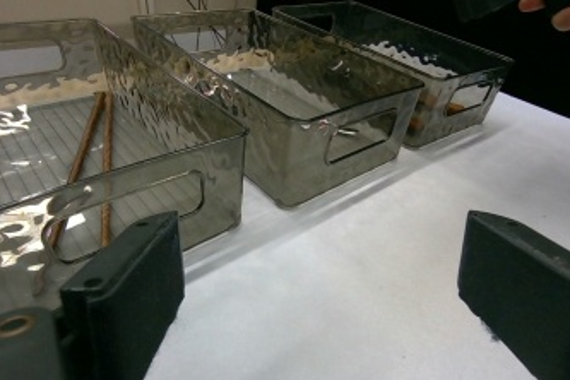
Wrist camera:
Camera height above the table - 19 cm.
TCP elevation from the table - 11 cm.
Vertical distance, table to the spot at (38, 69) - 4 cm.
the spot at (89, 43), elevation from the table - 6 cm.
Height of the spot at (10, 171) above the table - 0 cm.
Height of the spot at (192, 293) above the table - 0 cm.
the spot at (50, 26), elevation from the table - 7 cm.
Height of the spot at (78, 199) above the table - 7 cm.
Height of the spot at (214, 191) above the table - 4 cm.
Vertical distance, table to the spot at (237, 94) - 7 cm.
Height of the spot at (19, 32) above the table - 7 cm.
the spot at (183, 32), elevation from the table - 6 cm.
